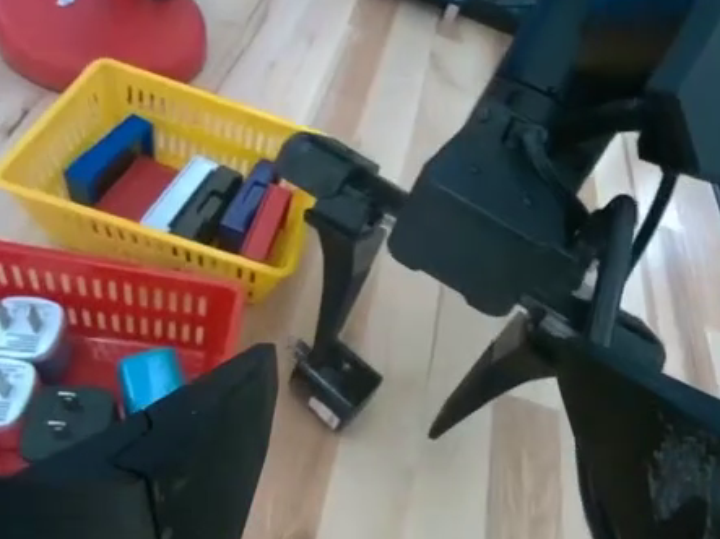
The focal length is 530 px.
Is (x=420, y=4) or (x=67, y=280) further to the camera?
(x=420, y=4)

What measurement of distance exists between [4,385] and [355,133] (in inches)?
11.75

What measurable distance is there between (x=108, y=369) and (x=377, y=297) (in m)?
0.16

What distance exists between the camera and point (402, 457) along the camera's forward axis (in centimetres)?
28.8

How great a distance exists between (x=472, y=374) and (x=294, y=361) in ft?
0.33

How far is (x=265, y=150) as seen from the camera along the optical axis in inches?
13.45

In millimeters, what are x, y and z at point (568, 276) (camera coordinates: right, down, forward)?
(66, 2, 164)

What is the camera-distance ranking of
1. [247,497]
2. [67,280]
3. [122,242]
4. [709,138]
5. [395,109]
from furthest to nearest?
[395,109]
[122,242]
[67,280]
[709,138]
[247,497]

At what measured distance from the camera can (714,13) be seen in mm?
120

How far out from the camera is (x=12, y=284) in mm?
251

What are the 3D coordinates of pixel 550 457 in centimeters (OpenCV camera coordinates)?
(11.4, 11.2, 31.0)

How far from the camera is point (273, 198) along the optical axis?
0.32 meters

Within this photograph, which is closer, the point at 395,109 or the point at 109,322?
the point at 109,322

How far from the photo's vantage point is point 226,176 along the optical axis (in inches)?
12.54

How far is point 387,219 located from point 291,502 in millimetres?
147

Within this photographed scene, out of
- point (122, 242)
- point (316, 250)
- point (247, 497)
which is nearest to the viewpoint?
point (247, 497)

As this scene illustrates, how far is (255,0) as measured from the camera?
50.1 centimetres

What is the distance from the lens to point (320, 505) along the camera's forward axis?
26.4cm

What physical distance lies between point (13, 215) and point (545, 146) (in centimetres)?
29.5

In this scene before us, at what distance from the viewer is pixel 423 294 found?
0.35m

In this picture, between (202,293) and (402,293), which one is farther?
(402,293)

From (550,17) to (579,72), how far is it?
0.03m

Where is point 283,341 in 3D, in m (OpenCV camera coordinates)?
(-0.044, 0.042, 0.309)
